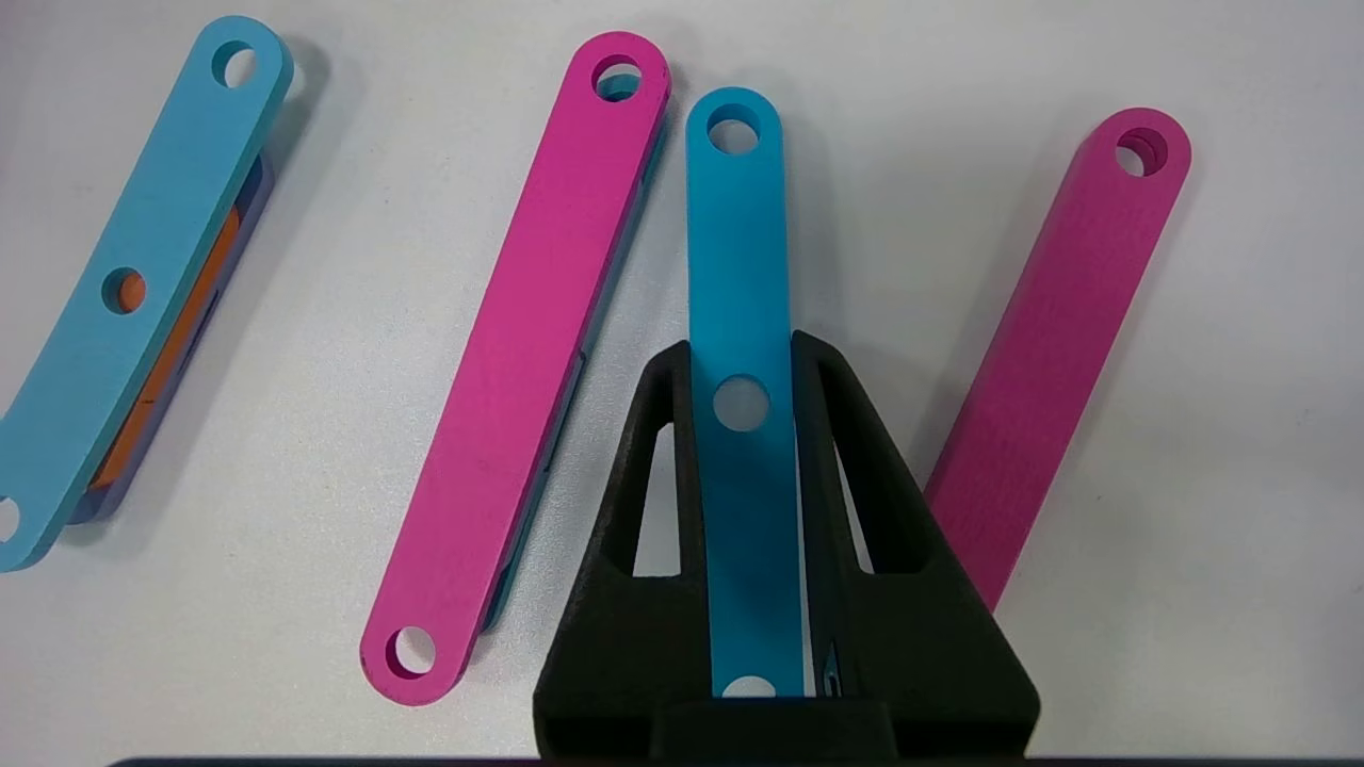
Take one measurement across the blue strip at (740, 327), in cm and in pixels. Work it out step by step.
Actual size ≈ 10.9 cm
Edge pixels: (727, 87), (761, 676)
Apparent size = √((761 - 727)² + (676 - 87)²) = 590 px
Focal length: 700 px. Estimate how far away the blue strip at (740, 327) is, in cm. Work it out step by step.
Depth = focal length × actual size / apparent size = 700 × 10.9 / 590 = 12.9 cm
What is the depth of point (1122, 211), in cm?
12.5
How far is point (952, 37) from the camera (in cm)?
13.8
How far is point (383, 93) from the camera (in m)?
0.147
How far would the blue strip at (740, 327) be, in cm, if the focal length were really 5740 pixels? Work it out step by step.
Depth = focal length × actual size / apparent size = 5740 × 10.9 / 590 = 106.0 cm
